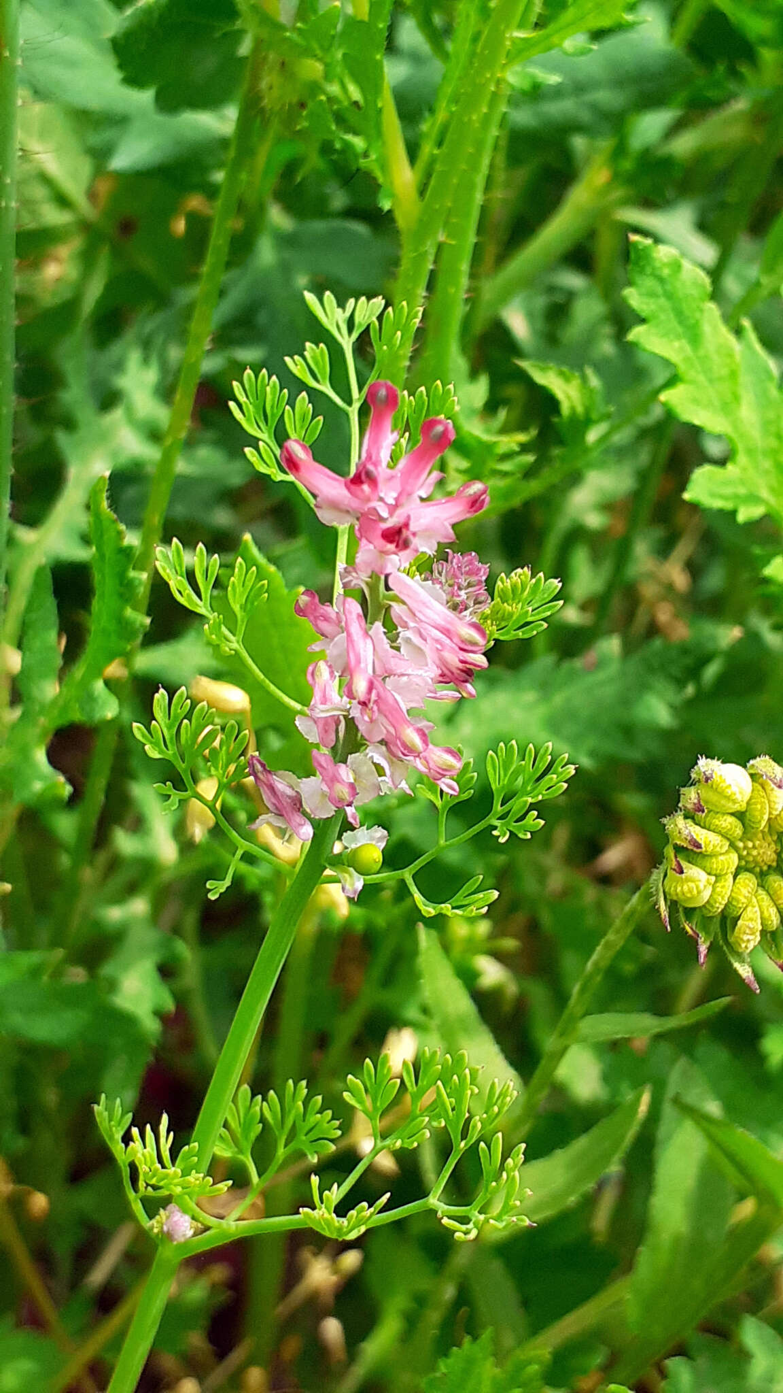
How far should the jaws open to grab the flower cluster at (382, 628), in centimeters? 1.3
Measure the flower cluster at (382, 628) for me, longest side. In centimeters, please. 3.4
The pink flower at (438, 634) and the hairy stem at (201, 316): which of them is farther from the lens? hairy stem
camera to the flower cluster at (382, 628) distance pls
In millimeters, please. 141
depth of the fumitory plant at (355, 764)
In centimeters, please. 14.3
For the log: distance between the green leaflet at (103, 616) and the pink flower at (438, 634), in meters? 0.039
